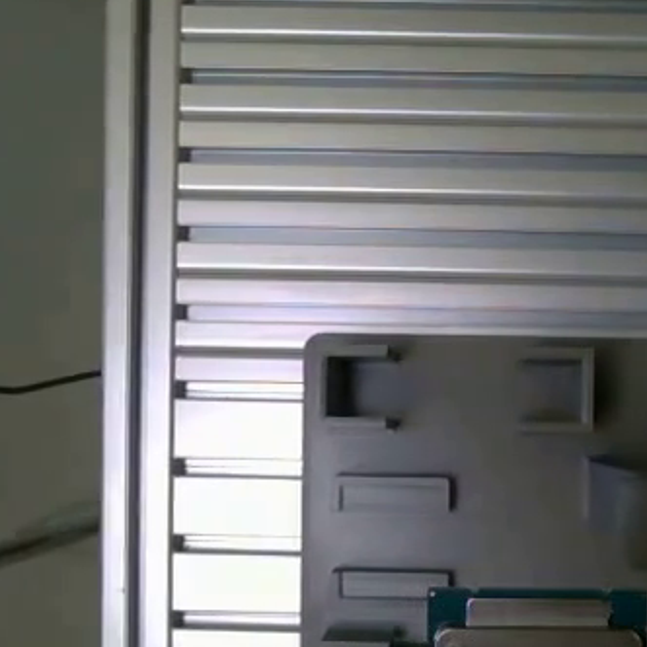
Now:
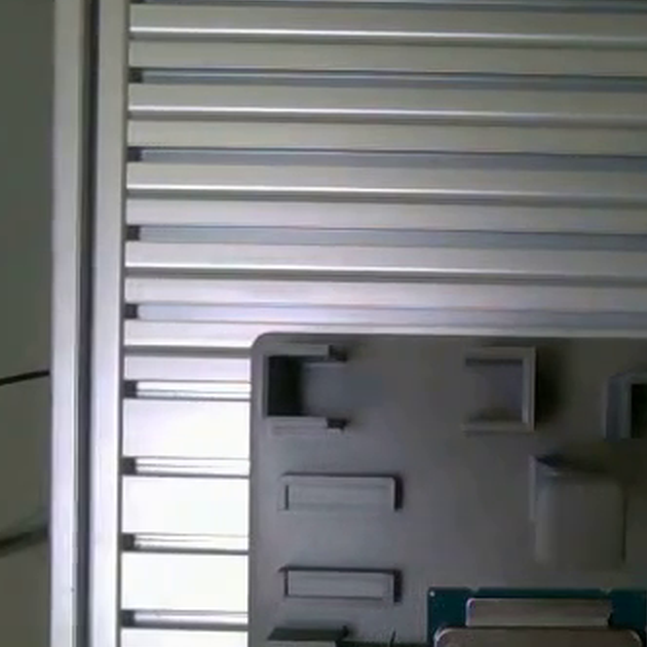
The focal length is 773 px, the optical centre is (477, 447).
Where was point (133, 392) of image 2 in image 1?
[184, 393]
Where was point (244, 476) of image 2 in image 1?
[296, 477]
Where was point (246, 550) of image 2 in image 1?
[298, 551]
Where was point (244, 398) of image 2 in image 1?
[297, 399]
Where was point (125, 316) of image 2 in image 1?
[176, 317]
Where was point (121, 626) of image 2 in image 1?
[172, 627]
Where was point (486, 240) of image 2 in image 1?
[538, 241]
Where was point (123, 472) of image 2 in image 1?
[174, 473]
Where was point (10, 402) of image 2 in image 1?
[26, 403]
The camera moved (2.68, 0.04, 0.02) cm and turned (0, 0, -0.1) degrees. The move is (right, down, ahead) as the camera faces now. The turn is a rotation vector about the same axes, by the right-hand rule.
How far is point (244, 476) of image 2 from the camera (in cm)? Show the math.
Same point in image 1: (296, 477)
Lens distortion: small
Without the rotation = (296, 477) rotated by (0, 0, 0.1) degrees = (296, 477)
Disparity in x = 296 - 244 = 52 px
Pixels from centre = 296 - 477 = -181 px
Depth = (focal length × move right - pixels from centre × move ahead) / disparity = (773 × 2.68 - (-181) × 0.02) / 52 = (2071.64 - (-3.62)) / 52 = 2075.26 / 52 = 39.9 cm
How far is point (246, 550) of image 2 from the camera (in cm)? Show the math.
Same point in image 1: (298, 551)
Lens distortion: small
Without the rotation = (298, 551) rotated by (0, 0, 0.1) degrees = (298, 551)
Disparity in x = 298 - 246 = 52 px
Pixels from centre = 298 - 477 = -179 px
Depth = (focal length × move right - pixels from centre × move ahead) / disparity = (773 × 2.68 - (-179) × 0.02) / 52 = (2071.64 - (-3.58)) / 52 = 2075.22 / 52 = 39.9 cm
